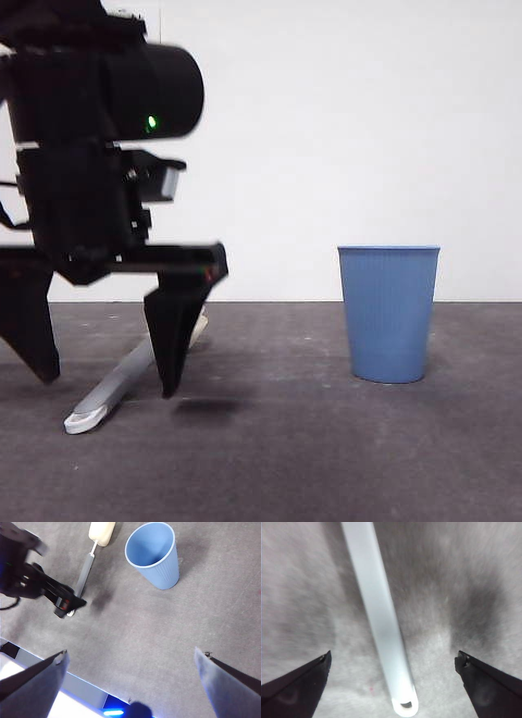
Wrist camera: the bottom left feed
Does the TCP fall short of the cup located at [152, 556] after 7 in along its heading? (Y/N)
Y

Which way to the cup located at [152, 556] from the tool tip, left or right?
right

